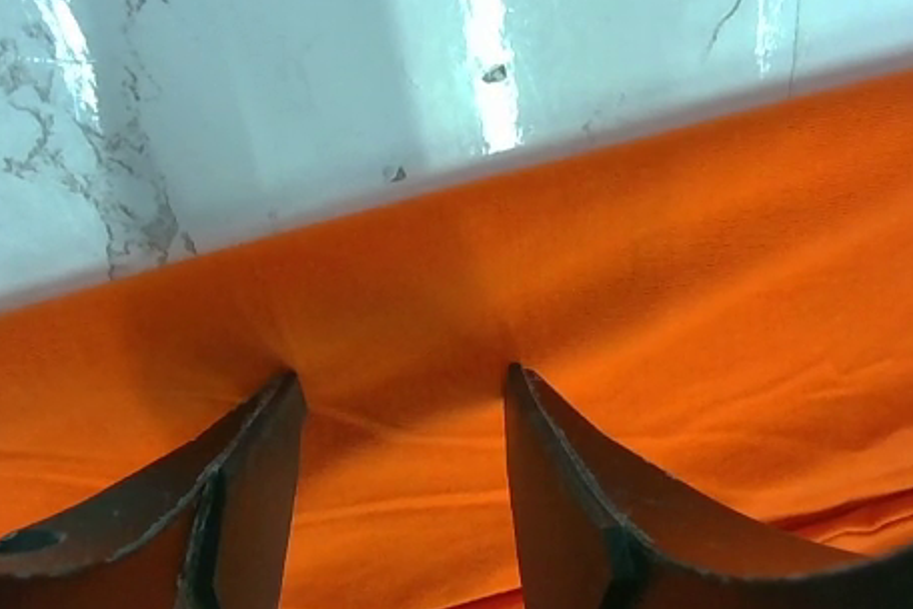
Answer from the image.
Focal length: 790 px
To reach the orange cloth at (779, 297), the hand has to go right.
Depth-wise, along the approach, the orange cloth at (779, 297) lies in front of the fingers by 17 mm.
